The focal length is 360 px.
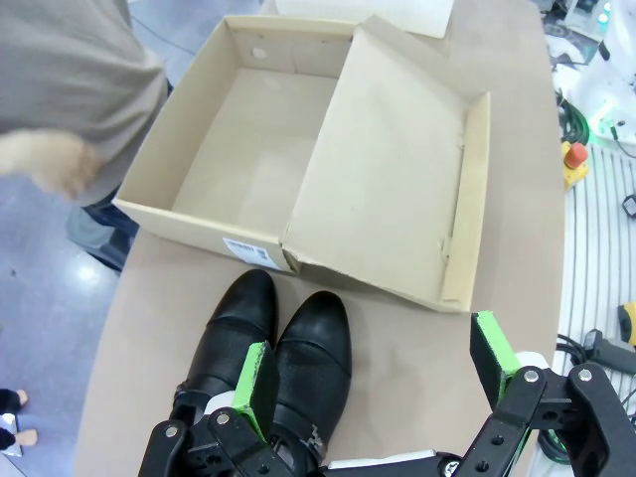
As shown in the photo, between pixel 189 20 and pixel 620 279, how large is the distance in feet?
8.627

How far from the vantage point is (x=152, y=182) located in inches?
16.78

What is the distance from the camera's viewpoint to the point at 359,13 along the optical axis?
56.1 centimetres

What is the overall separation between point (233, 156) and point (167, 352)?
0.290 meters

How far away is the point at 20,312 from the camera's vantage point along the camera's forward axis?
1.480 meters

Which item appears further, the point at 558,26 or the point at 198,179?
the point at 558,26

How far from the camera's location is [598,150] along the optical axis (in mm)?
621

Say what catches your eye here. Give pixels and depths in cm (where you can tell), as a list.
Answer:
- shoes (281, 358)
- box (247, 148): 51.1 cm

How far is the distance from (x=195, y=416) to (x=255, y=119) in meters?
0.421

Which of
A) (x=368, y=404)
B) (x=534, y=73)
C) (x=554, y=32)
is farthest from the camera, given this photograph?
(x=554, y=32)

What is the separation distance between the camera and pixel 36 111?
39.8cm

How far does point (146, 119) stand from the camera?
61.6 centimetres

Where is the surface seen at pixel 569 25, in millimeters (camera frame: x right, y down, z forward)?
(1640, -1446, 1642)

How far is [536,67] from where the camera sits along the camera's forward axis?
1.769 feet

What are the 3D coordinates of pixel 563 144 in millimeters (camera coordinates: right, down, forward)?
(447, -184, 541)

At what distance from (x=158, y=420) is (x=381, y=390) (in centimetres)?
28.6

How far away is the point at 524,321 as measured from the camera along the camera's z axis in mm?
405

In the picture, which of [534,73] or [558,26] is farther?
[558,26]
